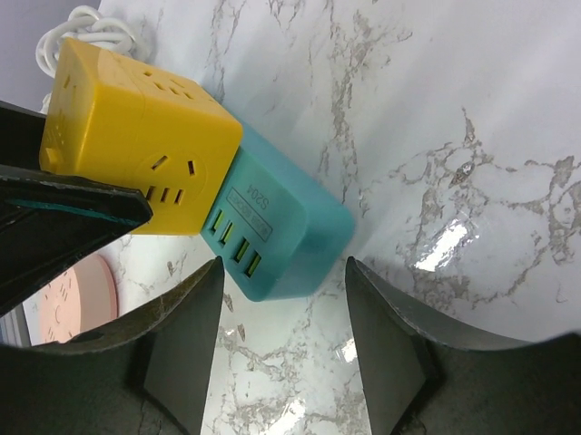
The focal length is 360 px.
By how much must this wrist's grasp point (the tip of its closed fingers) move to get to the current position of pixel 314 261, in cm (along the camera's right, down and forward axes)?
(1.2, -0.3, -0.5)

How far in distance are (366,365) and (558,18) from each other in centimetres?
12.7

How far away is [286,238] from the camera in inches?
5.33

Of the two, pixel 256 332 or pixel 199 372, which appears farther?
pixel 256 332

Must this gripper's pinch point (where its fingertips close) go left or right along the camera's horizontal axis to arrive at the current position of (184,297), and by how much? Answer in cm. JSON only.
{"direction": "left", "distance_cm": 2.8}

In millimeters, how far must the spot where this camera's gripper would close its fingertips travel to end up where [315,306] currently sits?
30

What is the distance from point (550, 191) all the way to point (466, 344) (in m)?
0.08

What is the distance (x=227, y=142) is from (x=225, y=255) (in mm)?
49

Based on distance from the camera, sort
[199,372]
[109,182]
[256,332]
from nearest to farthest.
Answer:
1. [199,372]
2. [109,182]
3. [256,332]

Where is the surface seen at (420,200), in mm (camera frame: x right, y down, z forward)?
(51, -7, 137)

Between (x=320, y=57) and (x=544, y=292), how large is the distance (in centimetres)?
13.7

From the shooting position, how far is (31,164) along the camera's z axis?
0.16 m

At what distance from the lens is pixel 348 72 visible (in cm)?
16.3

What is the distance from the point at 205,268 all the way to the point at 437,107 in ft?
0.35

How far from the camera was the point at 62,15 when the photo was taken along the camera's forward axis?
394 millimetres

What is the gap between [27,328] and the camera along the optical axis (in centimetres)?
46.7

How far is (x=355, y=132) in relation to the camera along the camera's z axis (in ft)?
0.52

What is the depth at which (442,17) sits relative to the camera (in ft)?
0.45

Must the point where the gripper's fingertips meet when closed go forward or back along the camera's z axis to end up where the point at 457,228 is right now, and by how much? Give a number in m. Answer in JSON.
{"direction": "back", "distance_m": 0.021}

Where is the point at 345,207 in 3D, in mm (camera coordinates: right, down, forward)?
(25, -5, 156)

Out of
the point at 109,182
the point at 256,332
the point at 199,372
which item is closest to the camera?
the point at 199,372

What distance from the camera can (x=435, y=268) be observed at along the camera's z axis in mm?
132

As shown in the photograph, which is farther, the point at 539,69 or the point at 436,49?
the point at 436,49

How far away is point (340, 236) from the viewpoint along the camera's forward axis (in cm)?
14.7

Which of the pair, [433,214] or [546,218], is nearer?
[546,218]

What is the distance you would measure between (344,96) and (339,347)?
11.4 cm

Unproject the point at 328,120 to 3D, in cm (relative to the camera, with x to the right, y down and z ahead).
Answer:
(1.9, -4.7, 16.8)
